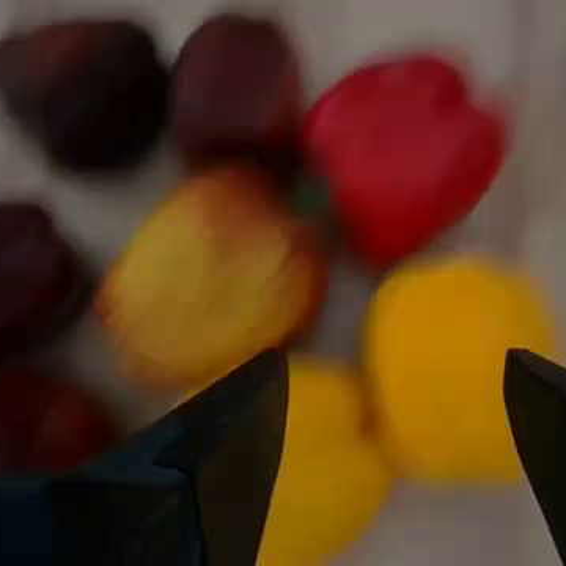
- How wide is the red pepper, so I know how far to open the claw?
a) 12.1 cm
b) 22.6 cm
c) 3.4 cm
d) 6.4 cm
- d
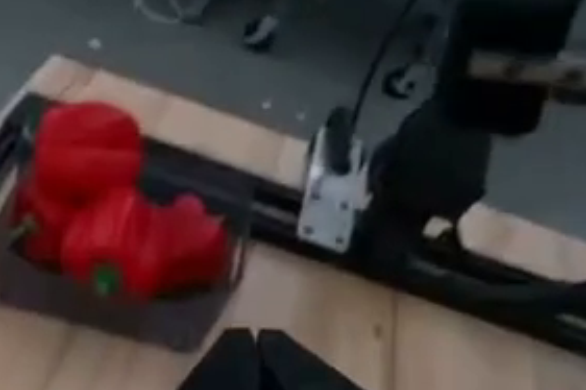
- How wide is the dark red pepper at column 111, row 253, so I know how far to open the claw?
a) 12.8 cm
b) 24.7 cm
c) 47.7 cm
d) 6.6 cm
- d
